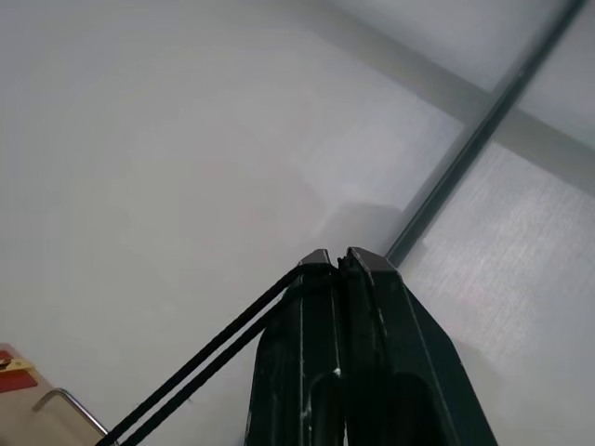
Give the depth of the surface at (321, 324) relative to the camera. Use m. 0.070
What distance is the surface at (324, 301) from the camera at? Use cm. 7.6
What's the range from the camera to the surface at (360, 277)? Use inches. 3.1
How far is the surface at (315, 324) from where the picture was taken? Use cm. 7.0
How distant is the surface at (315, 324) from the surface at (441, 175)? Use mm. 463
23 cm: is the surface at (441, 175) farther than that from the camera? Yes
